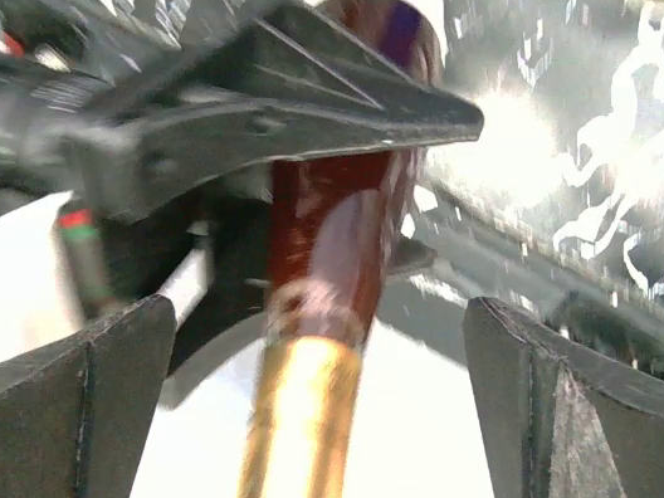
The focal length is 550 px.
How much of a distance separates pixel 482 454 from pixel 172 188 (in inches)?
16.95

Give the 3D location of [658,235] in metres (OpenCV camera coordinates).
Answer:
(0.219, -0.009, 0.357)

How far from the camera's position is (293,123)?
15.4cm

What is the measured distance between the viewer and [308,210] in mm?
188

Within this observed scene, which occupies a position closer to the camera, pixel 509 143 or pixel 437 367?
pixel 509 143

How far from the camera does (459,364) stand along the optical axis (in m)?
0.449

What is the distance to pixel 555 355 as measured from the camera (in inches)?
3.77

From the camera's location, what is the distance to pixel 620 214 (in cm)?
35.8

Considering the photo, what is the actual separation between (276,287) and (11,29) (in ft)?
1.279

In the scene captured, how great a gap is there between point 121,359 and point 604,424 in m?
0.092

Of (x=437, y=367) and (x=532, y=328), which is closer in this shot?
(x=532, y=328)

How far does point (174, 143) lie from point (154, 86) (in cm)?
1.6

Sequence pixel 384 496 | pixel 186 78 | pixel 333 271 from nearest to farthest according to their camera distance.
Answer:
pixel 186 78
pixel 333 271
pixel 384 496

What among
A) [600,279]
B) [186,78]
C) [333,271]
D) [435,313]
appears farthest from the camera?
[435,313]

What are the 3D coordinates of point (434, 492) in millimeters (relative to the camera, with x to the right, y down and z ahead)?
(98, 233, 520)

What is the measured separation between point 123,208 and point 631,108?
1.033 ft

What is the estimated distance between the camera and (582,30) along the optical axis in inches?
12.59

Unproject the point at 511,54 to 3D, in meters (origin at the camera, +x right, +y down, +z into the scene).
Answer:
(0.113, -0.122, 0.338)

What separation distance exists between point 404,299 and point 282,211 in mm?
261

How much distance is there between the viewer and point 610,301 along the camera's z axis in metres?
0.386

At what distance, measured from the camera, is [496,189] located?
0.378 metres

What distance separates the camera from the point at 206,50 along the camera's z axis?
150 millimetres

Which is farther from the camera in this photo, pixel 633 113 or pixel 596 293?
pixel 596 293
